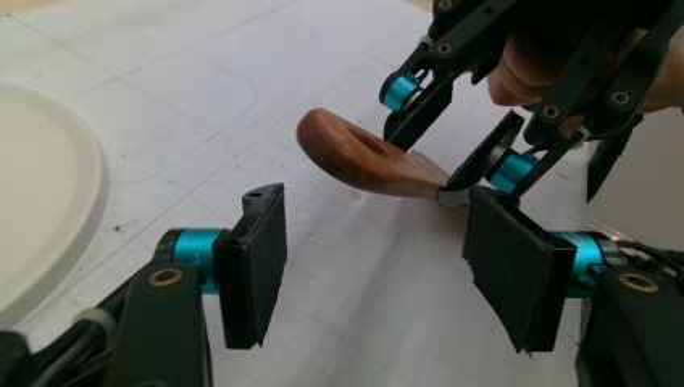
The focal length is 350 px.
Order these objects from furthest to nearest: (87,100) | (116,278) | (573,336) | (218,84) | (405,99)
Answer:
(218,84), (87,100), (573,336), (116,278), (405,99)

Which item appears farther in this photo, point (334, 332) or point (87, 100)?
point (87, 100)

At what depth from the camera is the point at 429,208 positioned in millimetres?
251

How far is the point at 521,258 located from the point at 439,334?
13.3cm

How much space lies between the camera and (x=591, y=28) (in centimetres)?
13.1

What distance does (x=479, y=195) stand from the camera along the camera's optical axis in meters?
0.097

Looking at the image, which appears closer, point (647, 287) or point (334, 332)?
point (647, 287)

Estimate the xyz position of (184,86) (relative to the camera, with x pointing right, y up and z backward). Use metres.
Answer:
(-0.128, 0.086, -0.285)

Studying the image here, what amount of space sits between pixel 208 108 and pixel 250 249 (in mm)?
231

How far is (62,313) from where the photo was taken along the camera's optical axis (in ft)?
0.528

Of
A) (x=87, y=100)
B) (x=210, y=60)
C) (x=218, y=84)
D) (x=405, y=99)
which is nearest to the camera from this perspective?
(x=405, y=99)

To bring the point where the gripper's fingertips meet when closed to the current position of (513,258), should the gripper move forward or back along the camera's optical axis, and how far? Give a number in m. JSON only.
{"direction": "back", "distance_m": 0.033}

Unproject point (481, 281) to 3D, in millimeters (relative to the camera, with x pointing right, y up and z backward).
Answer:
(37, -24, -92)

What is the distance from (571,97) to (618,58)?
1.59 inches

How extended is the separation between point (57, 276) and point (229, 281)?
0.150m

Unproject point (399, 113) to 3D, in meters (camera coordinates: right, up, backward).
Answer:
(0.023, 0.032, -0.141)

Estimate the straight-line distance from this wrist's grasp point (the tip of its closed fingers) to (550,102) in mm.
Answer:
76

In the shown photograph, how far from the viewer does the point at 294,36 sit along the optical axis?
37.5 cm

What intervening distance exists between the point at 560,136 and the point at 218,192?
18.7cm

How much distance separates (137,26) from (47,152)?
0.185 meters

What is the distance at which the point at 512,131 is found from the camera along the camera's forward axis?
0.420ft

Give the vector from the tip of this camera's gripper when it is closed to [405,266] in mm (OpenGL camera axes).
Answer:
(29, -40, -103)

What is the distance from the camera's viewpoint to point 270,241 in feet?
0.285

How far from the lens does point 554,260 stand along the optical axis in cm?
6.8

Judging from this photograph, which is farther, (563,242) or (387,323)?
(387,323)

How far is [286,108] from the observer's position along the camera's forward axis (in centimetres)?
29.3

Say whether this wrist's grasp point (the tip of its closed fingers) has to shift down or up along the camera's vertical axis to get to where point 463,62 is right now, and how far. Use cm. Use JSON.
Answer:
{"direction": "up", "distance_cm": 6.2}
